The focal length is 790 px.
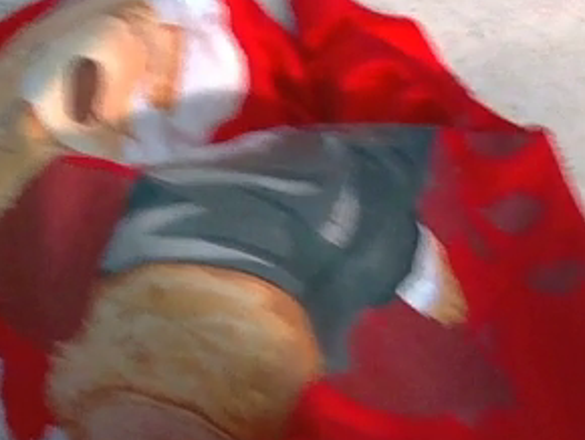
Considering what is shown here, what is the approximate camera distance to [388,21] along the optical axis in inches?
14.29

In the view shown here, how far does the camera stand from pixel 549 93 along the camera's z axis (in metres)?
0.461

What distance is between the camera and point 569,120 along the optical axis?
46.5cm

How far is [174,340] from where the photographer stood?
0.149 meters

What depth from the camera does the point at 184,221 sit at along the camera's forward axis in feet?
0.526

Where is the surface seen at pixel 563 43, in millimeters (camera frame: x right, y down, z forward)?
(164, -106, 484)

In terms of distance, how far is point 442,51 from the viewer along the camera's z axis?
0.417 meters

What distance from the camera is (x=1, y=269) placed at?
179mm

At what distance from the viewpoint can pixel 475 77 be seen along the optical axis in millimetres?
426

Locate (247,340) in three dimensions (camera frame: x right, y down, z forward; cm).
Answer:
(-0.9, 2.2, 14.5)

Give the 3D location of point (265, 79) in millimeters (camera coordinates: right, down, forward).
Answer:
(-10, -52, 294)

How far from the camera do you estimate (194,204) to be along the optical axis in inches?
6.43
